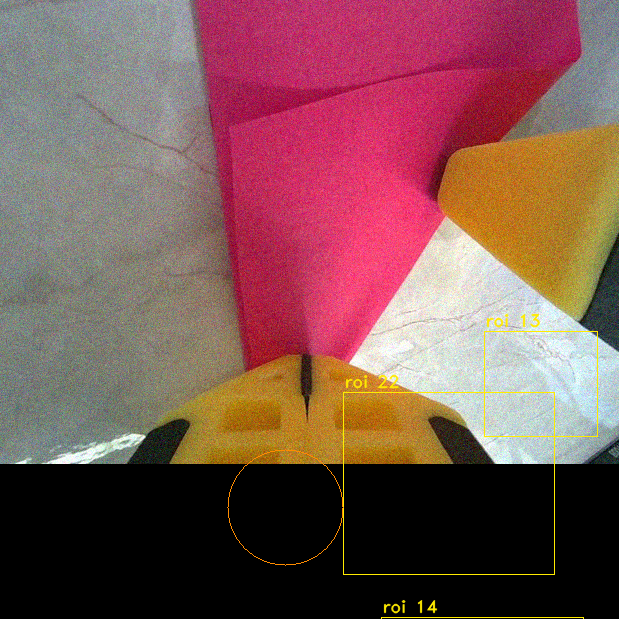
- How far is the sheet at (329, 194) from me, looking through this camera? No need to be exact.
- ~0.08 meters
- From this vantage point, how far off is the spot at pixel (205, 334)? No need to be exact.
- ~0.08 meters
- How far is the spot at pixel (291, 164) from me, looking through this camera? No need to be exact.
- ~0.07 meters
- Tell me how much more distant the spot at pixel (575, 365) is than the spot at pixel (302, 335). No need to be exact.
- ~0.11 meters
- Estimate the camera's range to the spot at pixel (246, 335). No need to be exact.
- ~0.08 meters
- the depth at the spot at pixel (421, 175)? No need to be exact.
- ~0.09 meters
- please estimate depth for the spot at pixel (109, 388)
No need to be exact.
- ~0.07 meters
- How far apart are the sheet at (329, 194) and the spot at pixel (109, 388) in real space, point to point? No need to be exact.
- ~0.06 meters
